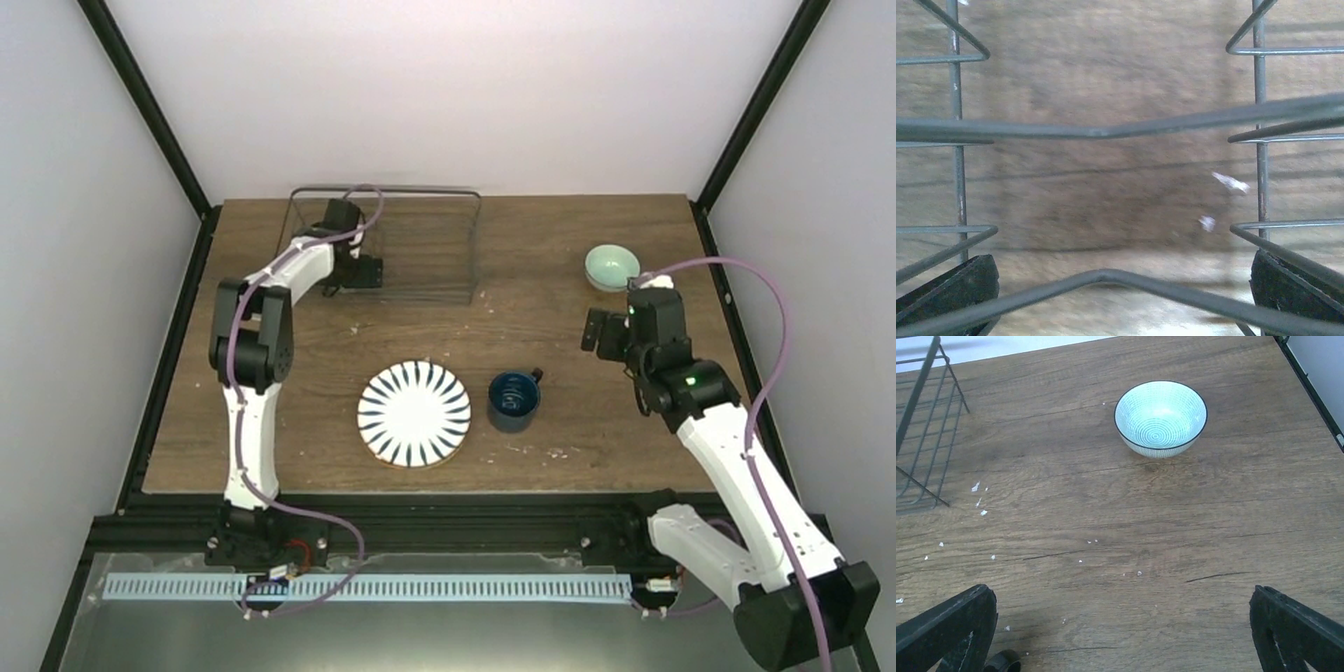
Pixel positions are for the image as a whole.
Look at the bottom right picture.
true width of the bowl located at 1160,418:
11.1 centimeters
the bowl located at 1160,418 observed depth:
37.8 centimeters
